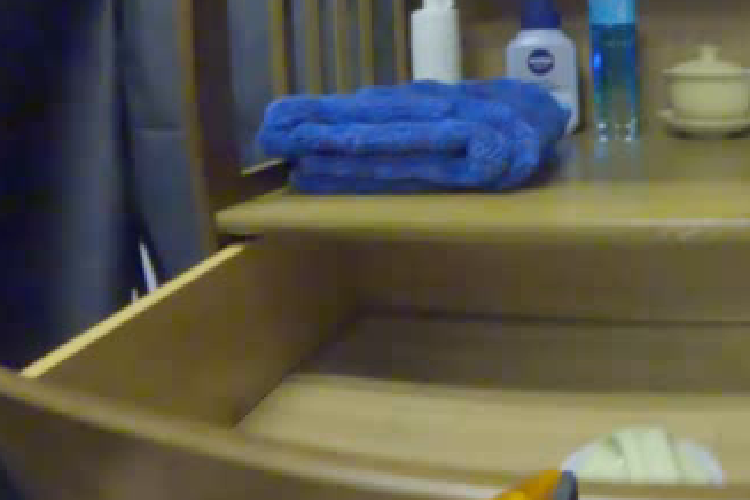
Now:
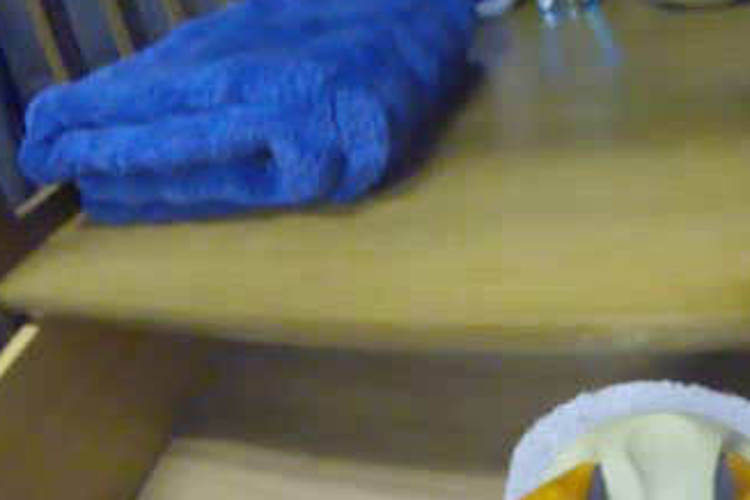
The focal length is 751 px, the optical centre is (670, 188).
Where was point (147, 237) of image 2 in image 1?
[344, 198]
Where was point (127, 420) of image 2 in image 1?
[272, 345]
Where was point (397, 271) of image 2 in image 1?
[549, 211]
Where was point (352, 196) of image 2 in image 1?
[508, 185]
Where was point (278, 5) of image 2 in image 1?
[444, 86]
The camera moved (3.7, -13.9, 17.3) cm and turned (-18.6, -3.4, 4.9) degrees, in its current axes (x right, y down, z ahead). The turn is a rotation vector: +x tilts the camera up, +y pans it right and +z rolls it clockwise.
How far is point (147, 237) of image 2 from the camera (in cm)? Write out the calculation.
Same point in image 1: (344, 198)
Lens distortion: too large to triangulate
Depth by eye ≈ 25.0 cm
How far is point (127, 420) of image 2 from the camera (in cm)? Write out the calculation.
Same point in image 1: (272, 345)
Lens distortion: too large to triangulate
Depth by eye ≈ 27.7 cm
